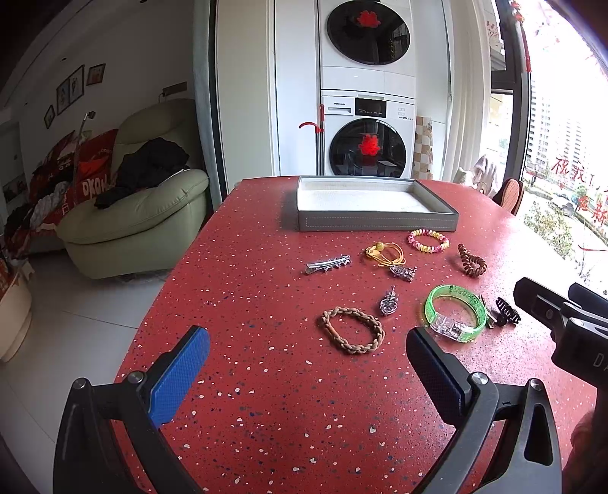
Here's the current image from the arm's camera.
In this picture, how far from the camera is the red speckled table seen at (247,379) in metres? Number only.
0.173

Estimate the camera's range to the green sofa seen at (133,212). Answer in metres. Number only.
0.836

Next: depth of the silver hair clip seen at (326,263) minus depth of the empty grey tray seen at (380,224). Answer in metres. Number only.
-0.074

